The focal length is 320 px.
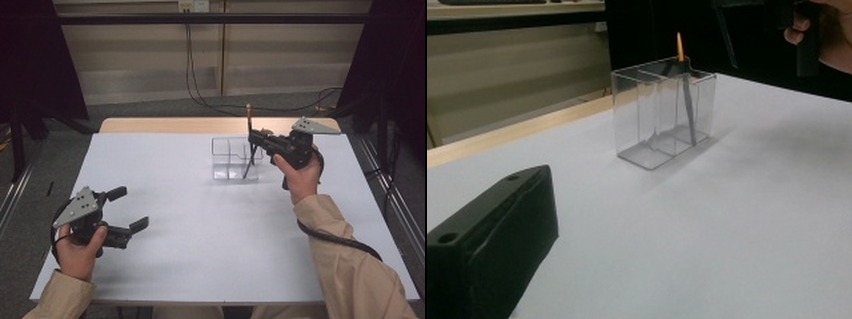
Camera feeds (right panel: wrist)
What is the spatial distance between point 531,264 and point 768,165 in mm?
333

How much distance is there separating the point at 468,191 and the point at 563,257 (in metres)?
0.141

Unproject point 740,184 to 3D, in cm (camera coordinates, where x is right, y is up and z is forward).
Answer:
(10.8, -2.6, 32.6)

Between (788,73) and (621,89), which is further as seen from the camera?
(788,73)

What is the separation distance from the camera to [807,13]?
312 mm

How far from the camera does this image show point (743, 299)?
208mm

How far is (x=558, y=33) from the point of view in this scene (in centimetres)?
172.3

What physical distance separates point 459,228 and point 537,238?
0.83 inches

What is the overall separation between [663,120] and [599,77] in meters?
1.790

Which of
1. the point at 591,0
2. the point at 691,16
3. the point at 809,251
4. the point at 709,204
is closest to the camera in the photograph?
the point at 809,251

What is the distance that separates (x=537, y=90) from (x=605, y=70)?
0.508m

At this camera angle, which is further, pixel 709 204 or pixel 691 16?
pixel 691 16

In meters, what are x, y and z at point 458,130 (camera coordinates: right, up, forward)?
(-0.798, 0.130, 1.492)

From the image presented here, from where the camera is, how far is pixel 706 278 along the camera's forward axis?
0.224m

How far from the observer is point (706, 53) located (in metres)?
1.331

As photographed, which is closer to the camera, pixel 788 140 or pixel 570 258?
pixel 570 258

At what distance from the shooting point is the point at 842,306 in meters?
0.198

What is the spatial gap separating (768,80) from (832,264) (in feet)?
3.392

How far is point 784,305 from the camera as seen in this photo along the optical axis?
202 millimetres

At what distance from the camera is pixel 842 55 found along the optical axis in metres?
0.328

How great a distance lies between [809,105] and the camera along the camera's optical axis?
52.9 centimetres

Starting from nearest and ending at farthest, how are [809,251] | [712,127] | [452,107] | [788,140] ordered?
[809,251] → [788,140] → [712,127] → [452,107]

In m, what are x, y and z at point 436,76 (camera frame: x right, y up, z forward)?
(-0.811, 0.335, 1.360)
